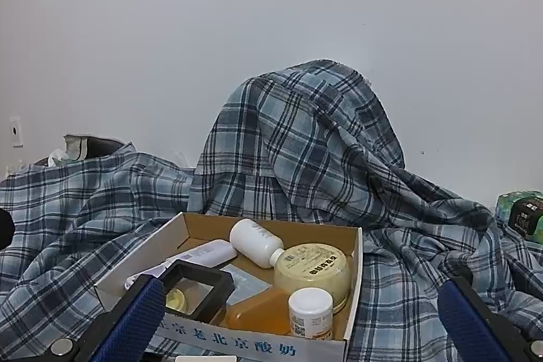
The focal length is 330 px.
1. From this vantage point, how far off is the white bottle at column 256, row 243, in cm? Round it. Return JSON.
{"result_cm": 36}
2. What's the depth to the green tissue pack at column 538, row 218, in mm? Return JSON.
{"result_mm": 353}
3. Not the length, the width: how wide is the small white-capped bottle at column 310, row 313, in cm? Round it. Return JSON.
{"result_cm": 3}
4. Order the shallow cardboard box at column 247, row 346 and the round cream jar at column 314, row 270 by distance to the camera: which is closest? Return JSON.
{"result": "shallow cardboard box"}
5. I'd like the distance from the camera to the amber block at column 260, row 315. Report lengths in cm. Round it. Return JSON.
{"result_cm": 25}
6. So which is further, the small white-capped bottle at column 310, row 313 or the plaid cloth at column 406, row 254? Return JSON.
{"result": "plaid cloth"}
